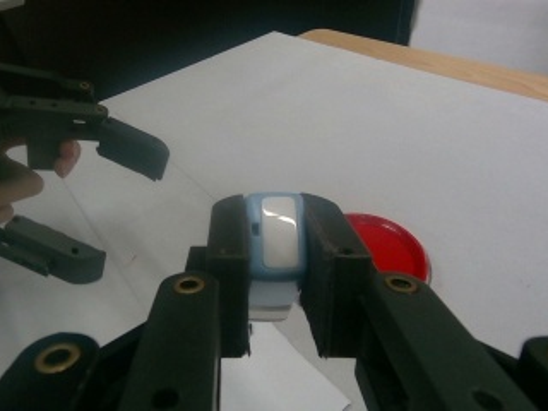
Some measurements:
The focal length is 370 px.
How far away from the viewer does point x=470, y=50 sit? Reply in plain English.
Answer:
Measured from the camera, point x=470, y=50 is 157.8 centimeters away.
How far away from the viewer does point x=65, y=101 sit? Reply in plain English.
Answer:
Measured from the camera, point x=65, y=101 is 18.9 centimeters away.
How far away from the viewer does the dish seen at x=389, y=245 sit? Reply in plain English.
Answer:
Measured from the camera, the dish seen at x=389, y=245 is 23.6 centimeters away.
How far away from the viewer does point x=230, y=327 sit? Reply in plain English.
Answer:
Measured from the camera, point x=230, y=327 is 7.7 centimeters away.
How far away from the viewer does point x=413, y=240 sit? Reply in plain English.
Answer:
Measured from the camera, point x=413, y=240 is 23.3 centimeters away.
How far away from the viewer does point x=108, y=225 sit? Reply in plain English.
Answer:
Measured from the camera, point x=108, y=225 is 28.9 centimeters away.
